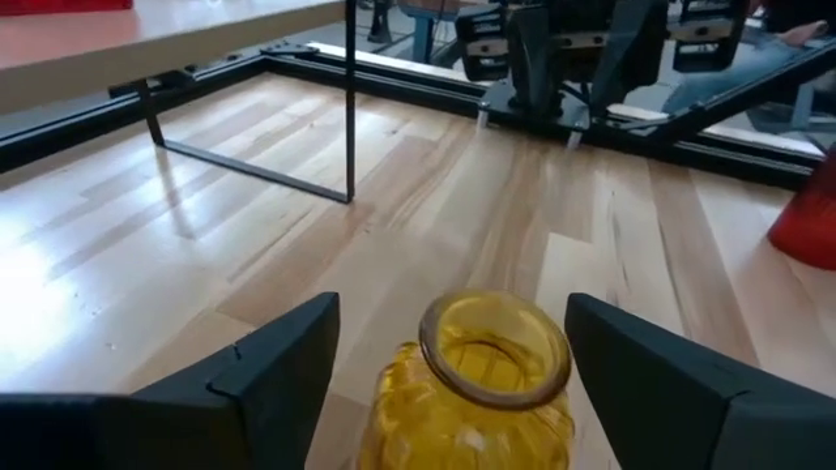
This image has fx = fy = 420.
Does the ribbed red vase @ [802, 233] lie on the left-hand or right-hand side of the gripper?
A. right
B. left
A. right
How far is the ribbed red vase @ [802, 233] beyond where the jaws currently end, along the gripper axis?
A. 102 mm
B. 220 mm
B. 220 mm
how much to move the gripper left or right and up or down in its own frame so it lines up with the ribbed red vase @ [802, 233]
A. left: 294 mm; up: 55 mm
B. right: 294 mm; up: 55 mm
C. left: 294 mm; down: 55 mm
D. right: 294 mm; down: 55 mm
D. right: 294 mm; down: 55 mm
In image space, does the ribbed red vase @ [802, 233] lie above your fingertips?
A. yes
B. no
A. yes
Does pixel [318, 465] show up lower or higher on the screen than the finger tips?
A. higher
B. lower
B. lower
